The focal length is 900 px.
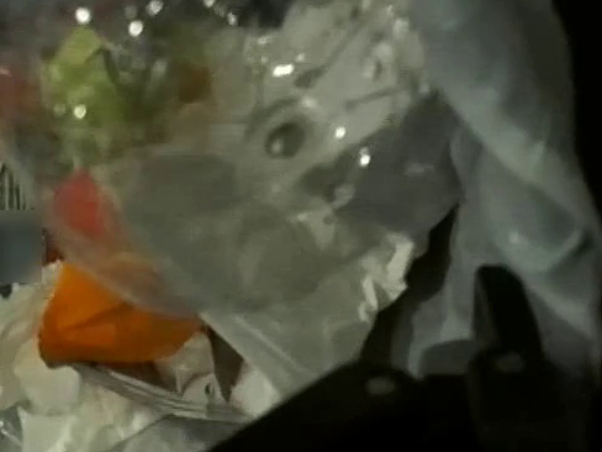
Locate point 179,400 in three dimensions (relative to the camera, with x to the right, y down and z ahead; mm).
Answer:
(-33, 47, 247)

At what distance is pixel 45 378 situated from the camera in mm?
259

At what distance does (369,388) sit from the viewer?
0.388ft

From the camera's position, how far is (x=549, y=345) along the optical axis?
144mm

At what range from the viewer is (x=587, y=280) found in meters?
0.14

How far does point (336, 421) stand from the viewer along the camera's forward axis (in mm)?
113

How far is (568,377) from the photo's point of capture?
0.448ft

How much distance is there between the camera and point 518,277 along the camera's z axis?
0.16 m

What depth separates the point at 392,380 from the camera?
120mm

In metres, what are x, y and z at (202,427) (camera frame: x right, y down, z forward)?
(-0.026, 0.055, 0.246)

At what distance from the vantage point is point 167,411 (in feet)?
0.83
